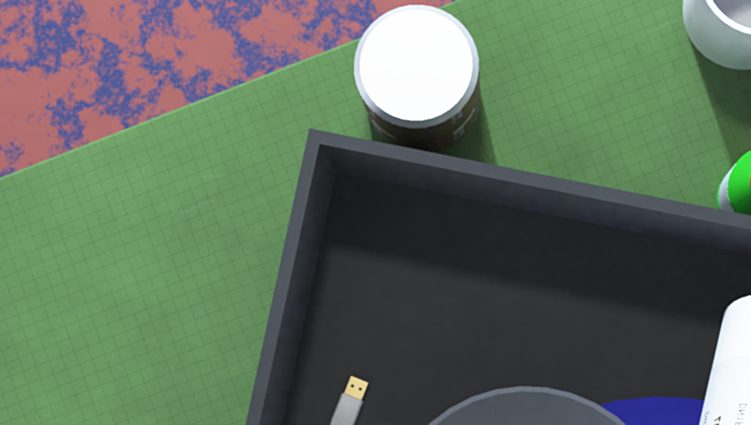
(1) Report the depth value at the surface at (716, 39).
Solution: That's 3.9 ft.
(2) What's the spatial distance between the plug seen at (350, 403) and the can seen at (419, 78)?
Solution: The distance is about 0.7 ft.
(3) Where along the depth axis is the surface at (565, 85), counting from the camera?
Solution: 4.1 ft or so.
